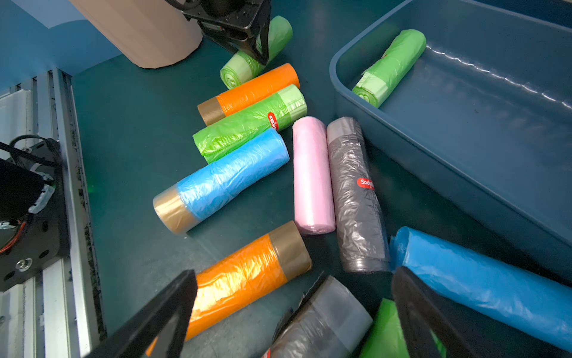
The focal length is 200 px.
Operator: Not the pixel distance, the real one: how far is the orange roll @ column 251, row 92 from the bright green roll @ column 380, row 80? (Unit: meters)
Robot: approx 0.176 m
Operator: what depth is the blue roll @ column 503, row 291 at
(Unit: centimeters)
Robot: I'd say 15.4 cm.
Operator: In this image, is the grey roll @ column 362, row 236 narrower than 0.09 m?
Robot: yes
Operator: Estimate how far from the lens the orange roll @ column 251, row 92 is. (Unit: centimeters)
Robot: Somewhere near 28.7 cm.
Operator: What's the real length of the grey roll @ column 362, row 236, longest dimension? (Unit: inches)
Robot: Maybe 6.2 in.
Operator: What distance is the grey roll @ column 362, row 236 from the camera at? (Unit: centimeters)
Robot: Looks like 17.9 cm.
